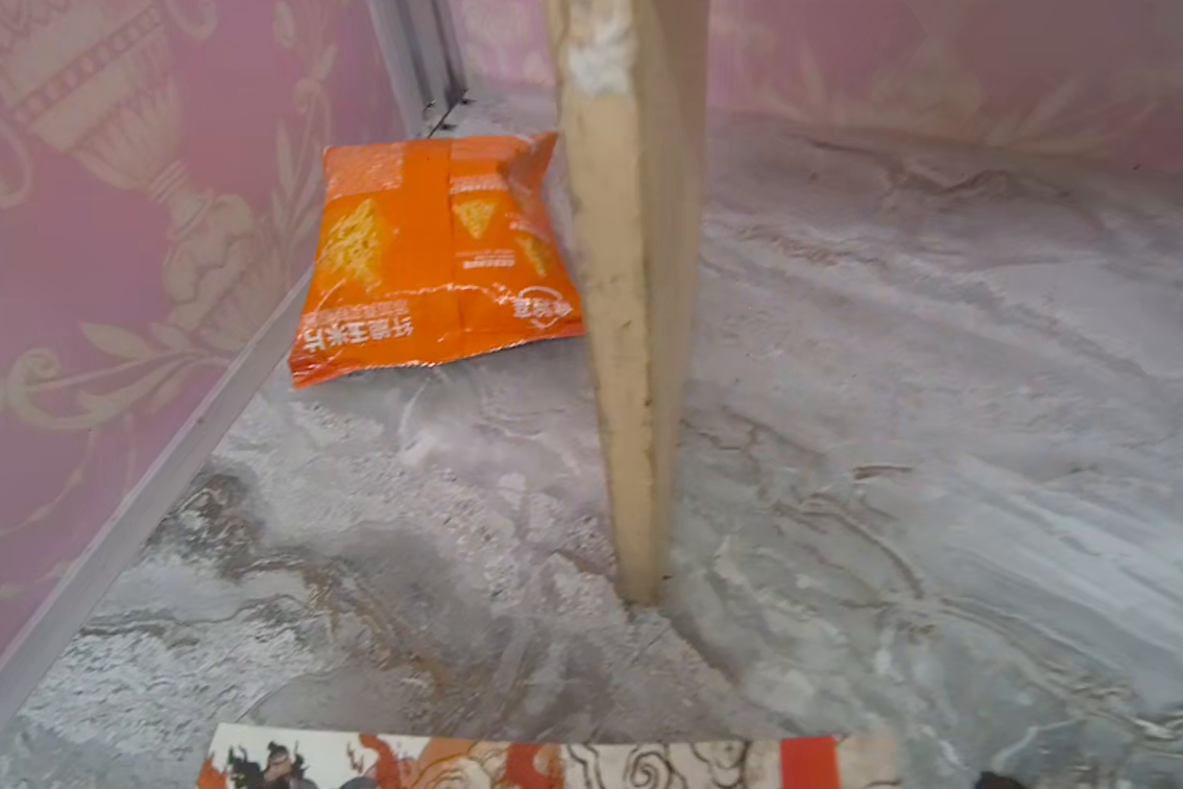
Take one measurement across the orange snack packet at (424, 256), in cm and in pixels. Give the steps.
Physical size ≈ 10.3 cm
Endpoints: (407, 142), (440, 364)
Apparent size = √((440 − 407)² + (364 − 142)²) = 224 px
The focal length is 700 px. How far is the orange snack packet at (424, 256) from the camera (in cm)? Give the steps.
Depth = focal length × physical size / apparent size = 700 × 10.3 / 224 = 32.2 cm
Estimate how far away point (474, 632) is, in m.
0.250
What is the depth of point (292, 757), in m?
0.179
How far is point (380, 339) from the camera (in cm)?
30.4
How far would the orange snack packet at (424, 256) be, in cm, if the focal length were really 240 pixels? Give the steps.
Depth = focal length × physical size / apparent size = 240 × 10.3 / 224 = 11.0 cm
